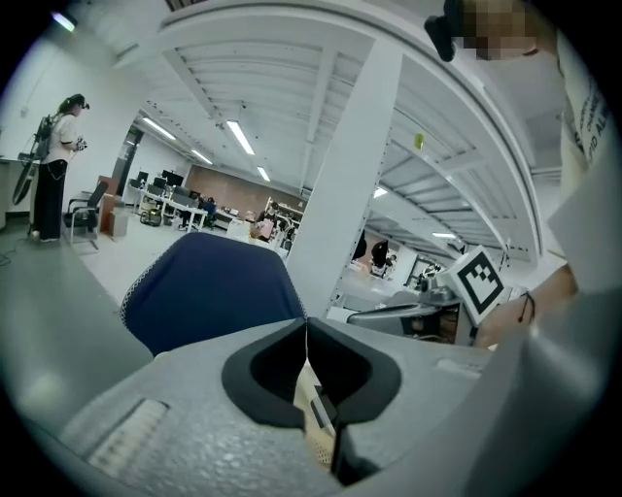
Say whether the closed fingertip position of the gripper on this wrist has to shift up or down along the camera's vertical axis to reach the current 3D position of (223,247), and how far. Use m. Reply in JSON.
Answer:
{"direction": "up", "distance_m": 0.052}

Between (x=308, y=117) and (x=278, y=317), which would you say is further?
(x=308, y=117)

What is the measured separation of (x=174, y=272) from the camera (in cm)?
25.0

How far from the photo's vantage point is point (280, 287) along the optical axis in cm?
40.4

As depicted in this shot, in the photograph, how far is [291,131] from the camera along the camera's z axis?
237.6 centimetres

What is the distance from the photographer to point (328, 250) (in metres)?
0.584

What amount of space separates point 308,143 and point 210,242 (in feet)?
8.841

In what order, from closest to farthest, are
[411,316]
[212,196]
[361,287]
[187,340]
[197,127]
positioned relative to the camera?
[411,316], [187,340], [361,287], [197,127], [212,196]

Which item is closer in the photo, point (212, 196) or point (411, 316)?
point (411, 316)

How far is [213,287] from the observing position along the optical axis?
30.3 cm

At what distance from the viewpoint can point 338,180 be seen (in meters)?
0.539

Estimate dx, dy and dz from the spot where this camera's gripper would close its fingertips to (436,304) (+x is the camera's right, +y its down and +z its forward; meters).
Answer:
(0.131, 0.010, 0.013)

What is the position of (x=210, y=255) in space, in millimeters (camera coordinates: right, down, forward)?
(-232, 22, 308)

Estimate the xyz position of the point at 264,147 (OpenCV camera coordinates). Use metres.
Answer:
(-1.126, -2.555, 3.261)

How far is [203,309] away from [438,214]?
1.929 m

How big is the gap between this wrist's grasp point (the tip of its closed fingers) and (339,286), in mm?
596

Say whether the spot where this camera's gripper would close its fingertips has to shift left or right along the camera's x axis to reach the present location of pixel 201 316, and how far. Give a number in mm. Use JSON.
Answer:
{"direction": "left", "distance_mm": 258}

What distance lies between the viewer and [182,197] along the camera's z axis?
3.172m

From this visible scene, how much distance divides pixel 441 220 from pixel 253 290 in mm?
1993

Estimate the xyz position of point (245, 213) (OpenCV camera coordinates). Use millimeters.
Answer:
(-2128, -1123, 4640)

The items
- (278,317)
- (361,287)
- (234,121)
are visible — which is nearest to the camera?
(278,317)

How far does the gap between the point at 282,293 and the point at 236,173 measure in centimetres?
534.7

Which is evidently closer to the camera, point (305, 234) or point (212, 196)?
point (305, 234)

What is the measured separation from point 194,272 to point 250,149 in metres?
3.484

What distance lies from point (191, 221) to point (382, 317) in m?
4.641

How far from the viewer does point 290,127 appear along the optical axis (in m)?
2.251

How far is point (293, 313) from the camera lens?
1.310ft
